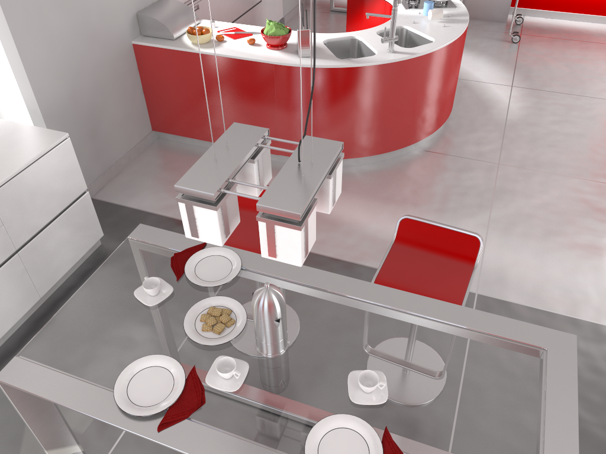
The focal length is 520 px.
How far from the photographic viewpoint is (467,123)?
188 inches

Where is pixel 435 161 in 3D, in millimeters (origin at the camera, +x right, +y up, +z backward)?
(1093, 543, -4319)

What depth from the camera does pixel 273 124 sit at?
4.08 metres

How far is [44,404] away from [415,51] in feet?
10.7

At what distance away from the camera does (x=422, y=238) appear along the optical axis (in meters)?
2.43

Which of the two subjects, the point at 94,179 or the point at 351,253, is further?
the point at 94,179

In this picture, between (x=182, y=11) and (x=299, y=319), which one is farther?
(x=182, y=11)

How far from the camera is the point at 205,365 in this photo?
1.67m

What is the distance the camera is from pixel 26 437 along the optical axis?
8.36 feet

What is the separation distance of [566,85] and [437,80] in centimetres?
206

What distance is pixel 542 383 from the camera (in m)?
1.60

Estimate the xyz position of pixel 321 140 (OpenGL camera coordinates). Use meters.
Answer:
(0.05, 0.21, -1.30)

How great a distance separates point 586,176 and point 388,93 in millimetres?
1712

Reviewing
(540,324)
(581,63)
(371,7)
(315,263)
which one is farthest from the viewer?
(581,63)

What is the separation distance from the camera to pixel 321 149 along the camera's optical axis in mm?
1268

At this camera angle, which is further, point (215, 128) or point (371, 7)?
point (371, 7)

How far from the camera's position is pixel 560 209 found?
12.5 feet

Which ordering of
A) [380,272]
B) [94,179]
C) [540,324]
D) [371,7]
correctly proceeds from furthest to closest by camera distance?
[371,7]
[94,179]
[540,324]
[380,272]

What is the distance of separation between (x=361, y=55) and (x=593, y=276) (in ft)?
7.54

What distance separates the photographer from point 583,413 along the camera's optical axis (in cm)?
260

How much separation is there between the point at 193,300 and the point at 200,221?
0.74 metres

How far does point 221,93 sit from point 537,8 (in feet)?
16.1

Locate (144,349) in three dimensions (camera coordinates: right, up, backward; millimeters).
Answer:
(-519, -401, -1715)
